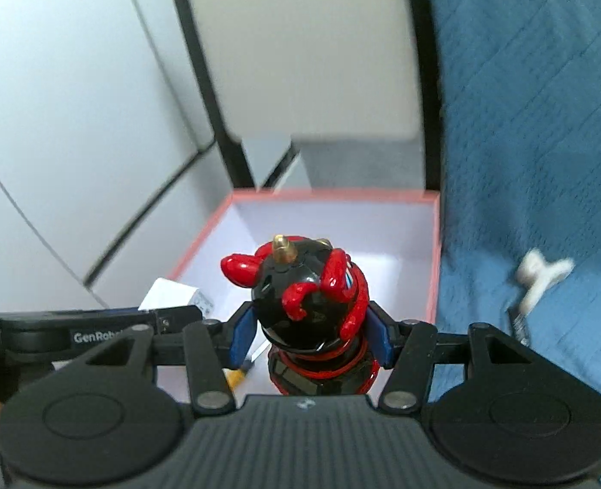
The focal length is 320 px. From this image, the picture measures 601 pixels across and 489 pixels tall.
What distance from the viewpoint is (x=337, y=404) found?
0.187 feet

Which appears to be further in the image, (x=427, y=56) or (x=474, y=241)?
(x=474, y=241)

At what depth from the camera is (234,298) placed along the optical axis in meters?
0.487

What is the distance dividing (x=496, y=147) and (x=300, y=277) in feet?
0.999

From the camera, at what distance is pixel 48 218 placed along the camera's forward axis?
14.51 inches

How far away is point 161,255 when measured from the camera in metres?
0.587

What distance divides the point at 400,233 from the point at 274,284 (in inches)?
13.12

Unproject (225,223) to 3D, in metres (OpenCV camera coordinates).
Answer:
(-0.115, -0.032, 0.480)

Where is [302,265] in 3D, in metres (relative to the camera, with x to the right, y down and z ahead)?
(0.001, 0.008, 0.121)

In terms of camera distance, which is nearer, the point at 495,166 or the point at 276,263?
the point at 276,263

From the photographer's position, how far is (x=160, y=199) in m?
0.565

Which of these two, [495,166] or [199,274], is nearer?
[495,166]

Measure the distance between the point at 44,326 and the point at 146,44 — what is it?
1.765 feet

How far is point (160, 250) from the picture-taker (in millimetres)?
583

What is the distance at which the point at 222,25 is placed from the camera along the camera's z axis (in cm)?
35.0

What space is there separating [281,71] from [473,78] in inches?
9.22

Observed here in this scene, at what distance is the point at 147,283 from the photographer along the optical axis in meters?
0.559

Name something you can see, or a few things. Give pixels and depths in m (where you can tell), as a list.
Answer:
- cube (169, 296): 0.242 m
- white clip (540, 277): 0.318 m
- figurine (309, 296): 0.113 m
- box (433, 266)
- blue quilted cover (538, 137): 0.265 m
